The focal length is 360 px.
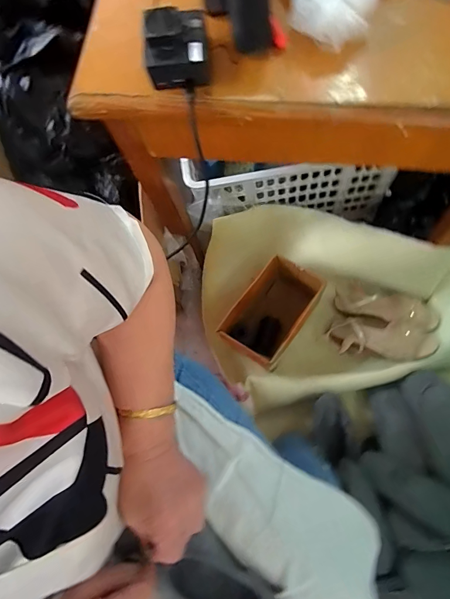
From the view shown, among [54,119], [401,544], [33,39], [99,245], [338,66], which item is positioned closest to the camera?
[99,245]

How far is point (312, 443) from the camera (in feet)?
2.291

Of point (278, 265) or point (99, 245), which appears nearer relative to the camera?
point (99, 245)

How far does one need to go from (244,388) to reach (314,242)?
1.230ft

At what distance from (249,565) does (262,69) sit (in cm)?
58.8

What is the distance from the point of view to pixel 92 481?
253 millimetres

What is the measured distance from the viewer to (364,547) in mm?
387

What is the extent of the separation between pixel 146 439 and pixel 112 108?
384 millimetres

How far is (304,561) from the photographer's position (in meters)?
0.379

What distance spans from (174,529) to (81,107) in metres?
0.481

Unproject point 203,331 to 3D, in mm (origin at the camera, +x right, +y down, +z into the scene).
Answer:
(-43, 86, 935)

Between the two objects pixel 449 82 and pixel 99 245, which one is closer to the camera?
pixel 99 245

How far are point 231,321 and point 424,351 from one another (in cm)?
44.2

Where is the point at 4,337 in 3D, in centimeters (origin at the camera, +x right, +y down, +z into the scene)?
(-8.6, 1.6, 15.7)

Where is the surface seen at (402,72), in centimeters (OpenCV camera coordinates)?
(21.7, -27.1, 41.4)

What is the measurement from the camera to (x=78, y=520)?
0.792 feet

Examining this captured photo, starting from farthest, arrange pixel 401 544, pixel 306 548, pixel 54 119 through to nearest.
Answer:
pixel 54 119, pixel 401 544, pixel 306 548

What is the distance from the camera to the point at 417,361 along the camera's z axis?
29.64 inches

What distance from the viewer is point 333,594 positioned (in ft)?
1.257

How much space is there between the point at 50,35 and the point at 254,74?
59.1cm

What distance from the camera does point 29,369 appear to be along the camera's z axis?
0.561ft

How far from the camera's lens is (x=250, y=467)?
0.426m

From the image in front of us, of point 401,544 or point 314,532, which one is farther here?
point 401,544
